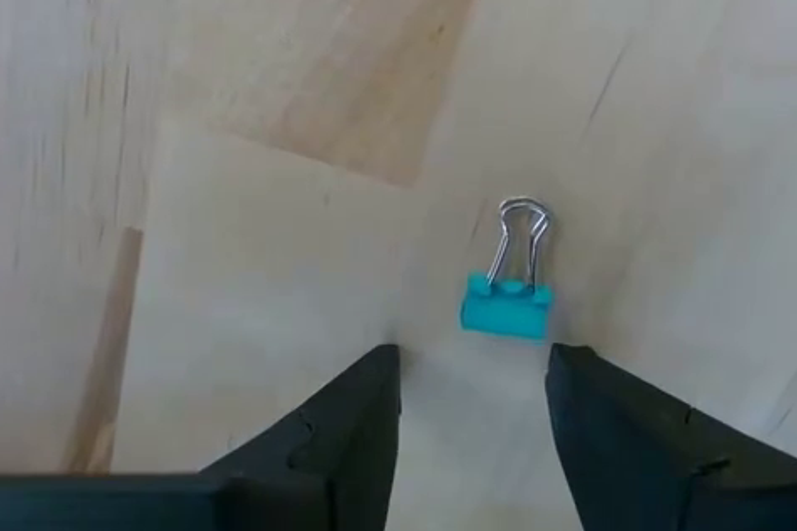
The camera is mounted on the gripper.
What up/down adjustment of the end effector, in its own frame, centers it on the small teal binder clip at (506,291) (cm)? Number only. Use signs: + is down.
-1.8
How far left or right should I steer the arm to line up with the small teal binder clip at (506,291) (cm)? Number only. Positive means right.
0.4
